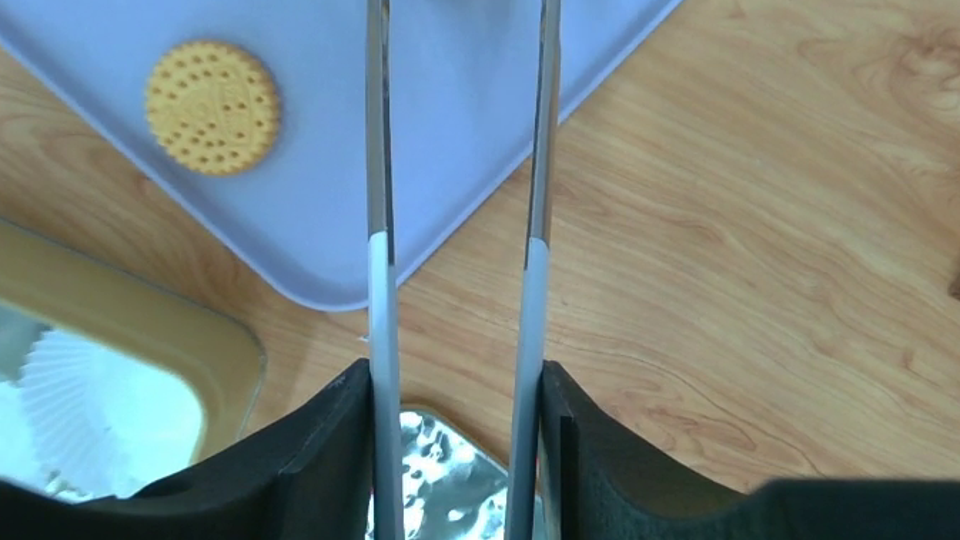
Input: Within the frame, could more equal-width items be lined up side by side to the right of the lilac tray @ (87, 13) than to its left?
Output: yes
Input: Should someone behind the camera, looking the same way, grab the cookie @ (210, 89) with their left or right hand if they want to reach across their body?
Output: right
